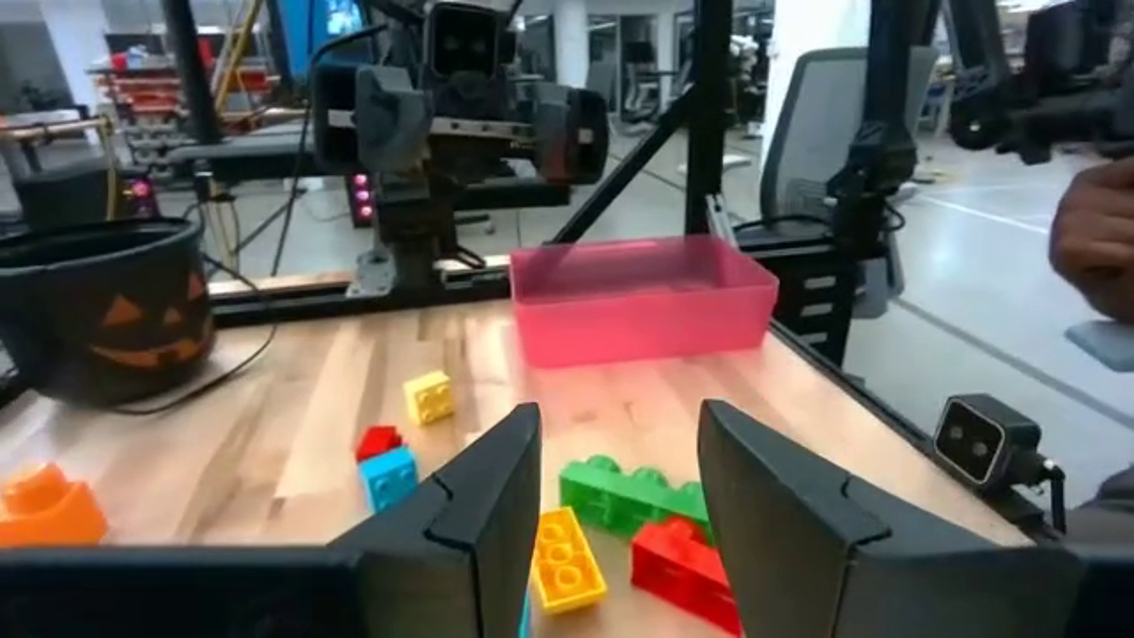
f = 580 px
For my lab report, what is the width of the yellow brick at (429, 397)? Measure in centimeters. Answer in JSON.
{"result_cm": 3.7}

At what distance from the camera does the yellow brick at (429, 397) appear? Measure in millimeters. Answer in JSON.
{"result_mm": 454}

